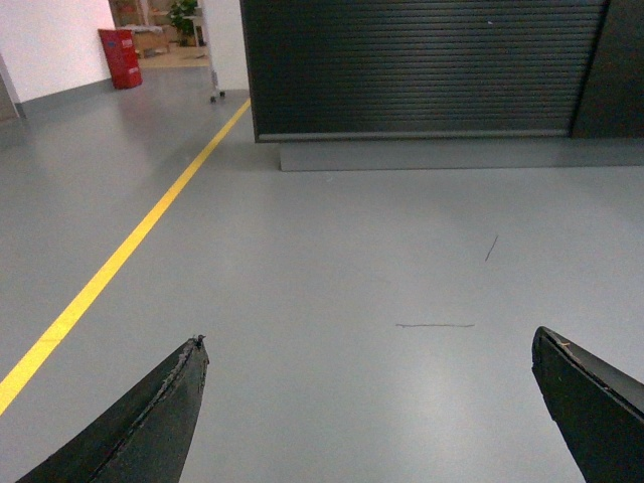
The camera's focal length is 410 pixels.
Q: Find which of the surface at (601, 31) and the surface at (176, 383) lies farther from the camera.
A: The surface at (601, 31) is the farther one.
Q: Relative to the surface at (197, 326), how far back does the surface at (459, 120) sit? No need to be exact.
A: I'd say 73 centimetres.
Q: The surface at (585, 72) vs the surface at (181, 384): how much deeper into the scene is the first? No need to be exact.
A: About 152 centimetres further away.
Q: What's the depth to the surface at (484, 91)? No need to be exact.
A: Approximately 164 centimetres.
